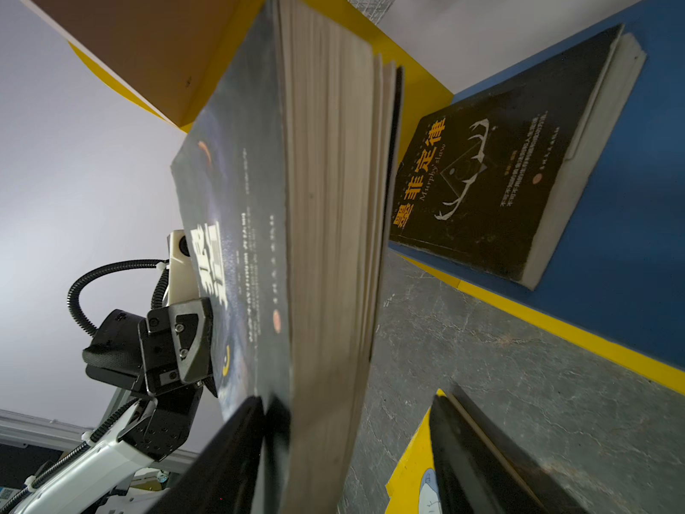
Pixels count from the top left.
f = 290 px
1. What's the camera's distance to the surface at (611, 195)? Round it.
About 15 cm
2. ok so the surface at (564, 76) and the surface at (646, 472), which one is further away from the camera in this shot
The surface at (646, 472)
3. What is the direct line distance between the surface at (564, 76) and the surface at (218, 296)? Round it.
About 24 cm
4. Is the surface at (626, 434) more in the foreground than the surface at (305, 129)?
No
